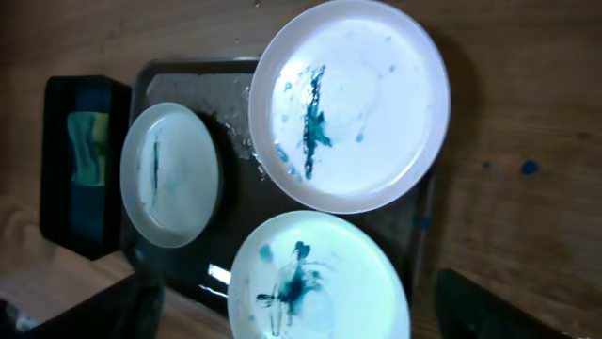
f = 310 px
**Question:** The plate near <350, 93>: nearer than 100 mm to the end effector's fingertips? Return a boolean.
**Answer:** False

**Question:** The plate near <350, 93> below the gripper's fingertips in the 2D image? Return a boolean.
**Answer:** False

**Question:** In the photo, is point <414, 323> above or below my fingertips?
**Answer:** Below

